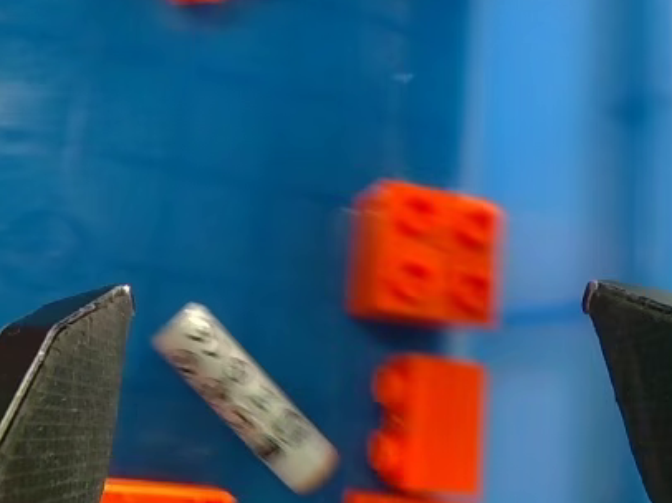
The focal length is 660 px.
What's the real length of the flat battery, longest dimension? 4.8 cm
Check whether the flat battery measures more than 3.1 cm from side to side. no
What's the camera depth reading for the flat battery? 13.9 cm
